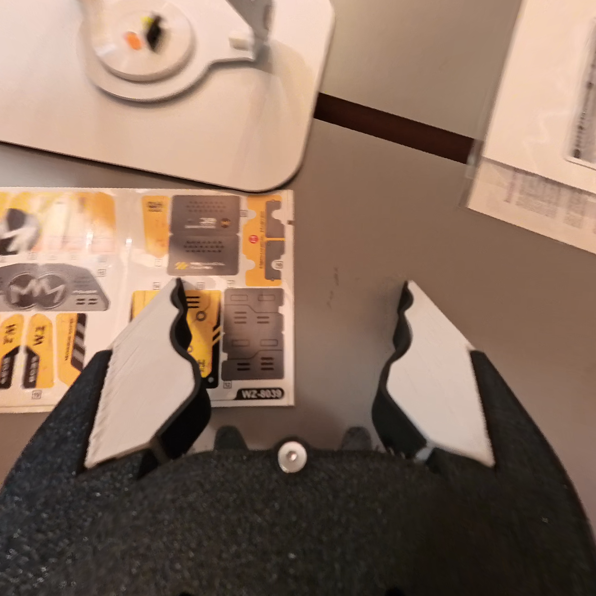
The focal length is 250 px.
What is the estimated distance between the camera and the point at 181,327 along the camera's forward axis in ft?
0.30

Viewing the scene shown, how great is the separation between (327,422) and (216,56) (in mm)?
236

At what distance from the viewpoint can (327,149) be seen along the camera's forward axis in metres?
0.16

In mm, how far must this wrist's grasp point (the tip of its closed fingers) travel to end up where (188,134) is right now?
112

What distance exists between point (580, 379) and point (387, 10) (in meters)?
0.28

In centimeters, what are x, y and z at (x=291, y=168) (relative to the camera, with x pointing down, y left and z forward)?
(-8.1, 0.4, 15.7)

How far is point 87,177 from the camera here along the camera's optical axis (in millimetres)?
154

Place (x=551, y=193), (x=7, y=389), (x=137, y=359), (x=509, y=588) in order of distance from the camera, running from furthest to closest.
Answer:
(x=551, y=193), (x=7, y=389), (x=137, y=359), (x=509, y=588)

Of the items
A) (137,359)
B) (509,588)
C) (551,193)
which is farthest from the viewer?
(551,193)

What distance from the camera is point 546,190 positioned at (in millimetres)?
165

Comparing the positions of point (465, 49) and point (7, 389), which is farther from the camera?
point (465, 49)

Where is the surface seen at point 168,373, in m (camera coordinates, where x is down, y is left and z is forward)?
(0.023, 0.039, 0.075)

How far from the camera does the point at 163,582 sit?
37mm

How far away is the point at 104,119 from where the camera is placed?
0.16 metres

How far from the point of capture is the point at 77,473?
0.05 meters

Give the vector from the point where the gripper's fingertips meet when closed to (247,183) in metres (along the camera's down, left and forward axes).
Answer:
(-0.056, 0.031, 0.001)

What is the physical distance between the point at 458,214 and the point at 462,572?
17.3 cm

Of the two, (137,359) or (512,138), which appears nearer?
(137,359)

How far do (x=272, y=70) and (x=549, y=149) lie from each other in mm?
194

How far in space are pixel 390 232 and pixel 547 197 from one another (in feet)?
0.36

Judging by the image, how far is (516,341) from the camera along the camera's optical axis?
0.490 ft

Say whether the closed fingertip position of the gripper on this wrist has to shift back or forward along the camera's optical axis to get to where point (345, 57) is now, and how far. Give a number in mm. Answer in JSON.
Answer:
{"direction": "forward", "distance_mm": 22}

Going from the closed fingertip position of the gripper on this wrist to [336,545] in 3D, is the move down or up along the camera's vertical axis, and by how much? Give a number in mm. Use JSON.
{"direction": "down", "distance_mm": 55}

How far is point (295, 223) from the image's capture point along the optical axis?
0.15m

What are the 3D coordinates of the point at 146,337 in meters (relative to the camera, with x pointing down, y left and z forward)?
(0.014, 0.053, 0.087)

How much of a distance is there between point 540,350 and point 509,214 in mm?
87
